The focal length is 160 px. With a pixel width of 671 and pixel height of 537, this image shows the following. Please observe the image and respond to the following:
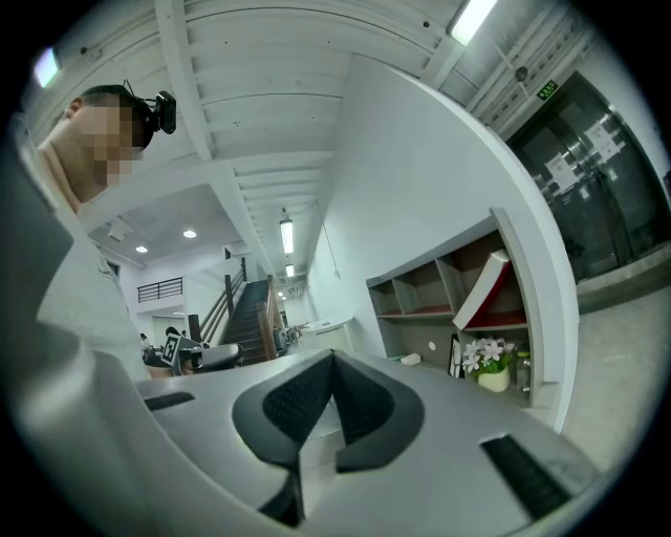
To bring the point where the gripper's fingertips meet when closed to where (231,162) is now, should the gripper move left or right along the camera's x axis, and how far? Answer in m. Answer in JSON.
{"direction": "left", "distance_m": 0.915}

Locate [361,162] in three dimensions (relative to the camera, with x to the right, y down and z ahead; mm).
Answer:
(195, -767, 1032)

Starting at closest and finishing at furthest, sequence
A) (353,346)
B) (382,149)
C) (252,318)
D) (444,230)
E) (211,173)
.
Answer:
(444,230), (382,149), (211,173), (353,346), (252,318)

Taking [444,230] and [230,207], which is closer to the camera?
[444,230]

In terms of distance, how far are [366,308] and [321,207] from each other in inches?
59.91

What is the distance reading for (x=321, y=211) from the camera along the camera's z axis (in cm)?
221.5

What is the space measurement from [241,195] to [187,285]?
6.639ft

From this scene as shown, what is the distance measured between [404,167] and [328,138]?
45.45 inches

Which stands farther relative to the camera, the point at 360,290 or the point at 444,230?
the point at 360,290

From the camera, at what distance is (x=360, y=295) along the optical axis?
1516 millimetres

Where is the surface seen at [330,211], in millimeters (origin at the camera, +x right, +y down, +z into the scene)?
(-46, -664, 1842)

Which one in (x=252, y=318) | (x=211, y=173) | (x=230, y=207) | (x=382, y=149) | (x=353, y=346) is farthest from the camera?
(x=252, y=318)

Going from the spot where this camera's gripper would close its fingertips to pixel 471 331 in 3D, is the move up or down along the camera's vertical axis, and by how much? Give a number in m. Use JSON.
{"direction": "down", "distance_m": 0.181}

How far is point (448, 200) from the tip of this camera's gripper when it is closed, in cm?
69.5

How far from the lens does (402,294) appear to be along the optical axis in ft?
2.508

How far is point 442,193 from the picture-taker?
1.759 feet

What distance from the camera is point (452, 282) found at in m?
0.490

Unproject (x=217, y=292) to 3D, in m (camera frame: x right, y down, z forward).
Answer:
(-2.939, 0.642, 3.435)

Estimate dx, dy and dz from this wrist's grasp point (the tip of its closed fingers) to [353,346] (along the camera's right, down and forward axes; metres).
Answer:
(0.264, 1.019, 1.874)

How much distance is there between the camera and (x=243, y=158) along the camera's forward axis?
1.144 meters

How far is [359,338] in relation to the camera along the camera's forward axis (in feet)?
5.712

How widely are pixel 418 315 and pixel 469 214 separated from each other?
0.455 m

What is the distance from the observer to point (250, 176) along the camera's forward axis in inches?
60.75

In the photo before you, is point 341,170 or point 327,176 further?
point 327,176

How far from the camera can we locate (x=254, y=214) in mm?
2194

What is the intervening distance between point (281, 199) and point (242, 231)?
75.4 centimetres

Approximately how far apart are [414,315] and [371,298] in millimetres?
391
